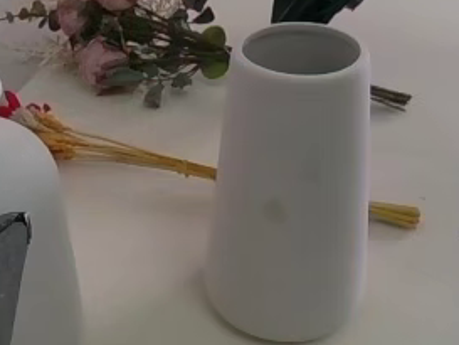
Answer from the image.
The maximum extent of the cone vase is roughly 15cm.
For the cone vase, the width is 7cm.
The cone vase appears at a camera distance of 27cm.
